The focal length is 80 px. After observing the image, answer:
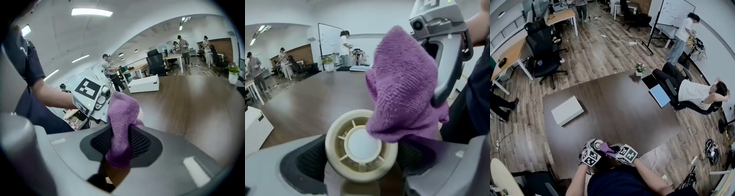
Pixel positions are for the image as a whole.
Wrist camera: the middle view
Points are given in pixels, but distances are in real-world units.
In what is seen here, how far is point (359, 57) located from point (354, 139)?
266.5cm

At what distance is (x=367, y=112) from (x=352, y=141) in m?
0.039

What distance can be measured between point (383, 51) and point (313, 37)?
13.208ft

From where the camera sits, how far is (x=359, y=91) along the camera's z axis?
1.272ft

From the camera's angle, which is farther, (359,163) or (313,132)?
(313,132)

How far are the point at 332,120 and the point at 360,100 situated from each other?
0.136 metres

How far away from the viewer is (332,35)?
6.438 feet

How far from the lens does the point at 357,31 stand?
7.850 feet

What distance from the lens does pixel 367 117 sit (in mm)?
100

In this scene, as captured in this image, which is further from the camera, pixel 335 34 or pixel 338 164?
pixel 335 34

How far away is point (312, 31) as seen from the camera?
7.372 feet

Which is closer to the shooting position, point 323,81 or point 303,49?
point 323,81

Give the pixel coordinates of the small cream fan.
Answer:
(361, 146)

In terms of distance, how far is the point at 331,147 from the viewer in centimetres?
7.3

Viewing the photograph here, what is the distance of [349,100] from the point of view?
32.3cm

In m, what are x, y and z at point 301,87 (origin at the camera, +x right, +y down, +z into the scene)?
(-0.417, -0.063, 0.414)

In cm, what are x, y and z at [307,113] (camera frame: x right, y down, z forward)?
(-21.8, 5.9, 24.6)

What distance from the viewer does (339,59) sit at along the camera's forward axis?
2602mm
